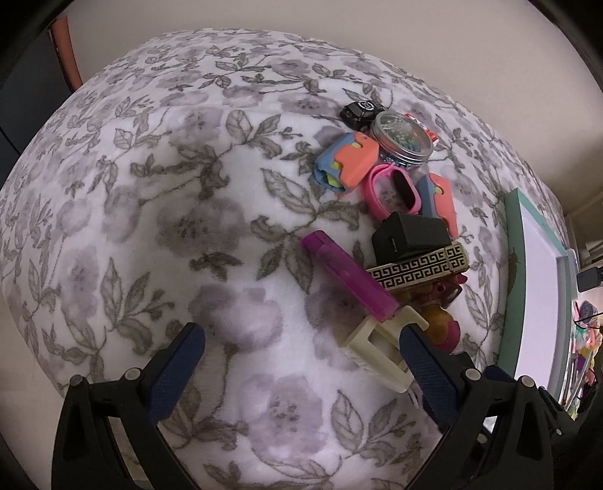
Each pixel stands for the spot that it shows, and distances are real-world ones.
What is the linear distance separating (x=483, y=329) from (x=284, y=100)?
33.4cm

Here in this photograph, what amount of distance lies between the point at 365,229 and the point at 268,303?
98 millimetres

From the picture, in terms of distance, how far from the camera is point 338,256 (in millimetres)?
158

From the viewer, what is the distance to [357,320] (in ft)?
0.529

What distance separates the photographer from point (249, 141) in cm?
19.8

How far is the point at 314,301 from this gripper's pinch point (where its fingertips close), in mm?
33

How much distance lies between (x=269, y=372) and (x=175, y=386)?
79mm

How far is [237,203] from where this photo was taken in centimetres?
17.6

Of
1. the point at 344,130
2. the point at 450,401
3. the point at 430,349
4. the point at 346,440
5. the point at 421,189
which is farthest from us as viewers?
the point at 344,130

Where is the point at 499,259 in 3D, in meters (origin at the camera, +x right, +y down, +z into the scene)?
(0.240, 0.000, 0.203)

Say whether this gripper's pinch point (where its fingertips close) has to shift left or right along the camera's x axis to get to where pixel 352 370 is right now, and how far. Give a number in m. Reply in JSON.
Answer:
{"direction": "right", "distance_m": 0.037}

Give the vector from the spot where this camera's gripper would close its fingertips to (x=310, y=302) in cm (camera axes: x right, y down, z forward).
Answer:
(0.7, -0.5, 3.0)

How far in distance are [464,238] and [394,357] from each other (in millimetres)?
149

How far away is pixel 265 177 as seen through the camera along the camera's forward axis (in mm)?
188

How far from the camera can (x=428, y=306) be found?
15.2 cm

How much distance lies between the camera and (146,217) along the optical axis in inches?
6.37

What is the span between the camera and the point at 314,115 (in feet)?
0.736

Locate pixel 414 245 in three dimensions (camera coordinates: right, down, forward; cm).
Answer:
(7.5, -0.9, 13.9)

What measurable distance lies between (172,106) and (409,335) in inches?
12.48

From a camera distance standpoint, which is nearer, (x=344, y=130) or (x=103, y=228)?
(x=103, y=228)

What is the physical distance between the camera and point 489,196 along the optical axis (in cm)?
23.4

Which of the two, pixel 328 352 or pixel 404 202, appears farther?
pixel 404 202

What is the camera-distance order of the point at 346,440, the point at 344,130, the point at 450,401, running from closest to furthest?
the point at 450,401 → the point at 346,440 → the point at 344,130

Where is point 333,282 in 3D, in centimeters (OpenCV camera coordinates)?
(2.4, 1.7, 16.7)

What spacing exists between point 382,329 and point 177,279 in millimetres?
149

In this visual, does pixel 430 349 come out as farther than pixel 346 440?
No

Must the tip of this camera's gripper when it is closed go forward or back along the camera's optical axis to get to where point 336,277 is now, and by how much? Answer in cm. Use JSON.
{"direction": "forward", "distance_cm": 2.5}
